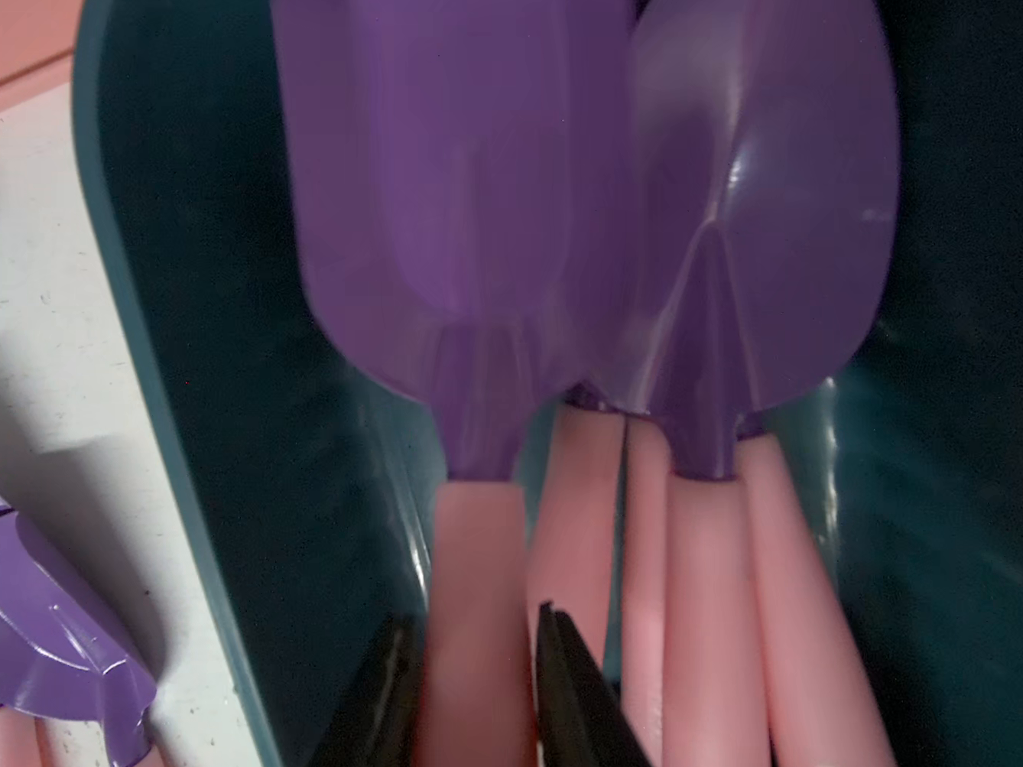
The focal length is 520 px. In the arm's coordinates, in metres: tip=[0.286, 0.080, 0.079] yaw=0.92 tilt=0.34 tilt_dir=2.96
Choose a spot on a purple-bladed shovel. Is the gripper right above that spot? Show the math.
Purple-bladed shovel: pixel (765, 92)
Spot straight below the gripper: (472, 637)
Gap right in the picture: about 0.051 m
Gap up in the picture: about 0.094 m
Picture right, in the arm's axes = (cos(yaw), sin(yaw)) = (cos(0.92), sin(0.92)) = (0.606, 0.796)
Picture up, in the arm's axes = (-sin(yaw), cos(yaw)) = (-0.796, 0.606)
Move = gap right * picture right + gap up * picture up = 0.051 * (0.606, 0.796) + 0.094 * (-0.796, 0.606) = (-0.044, 0.098) m
Target = tip + move = (0.286, 0.080) + (-0.044, 0.098) = (0.242, 0.178) m
Distance to move = sqrt((-0.044)^2 + 0.098^2) = 0.107 m
Lined up (within 0.02 m)? 0.107 >= 0.02, so no
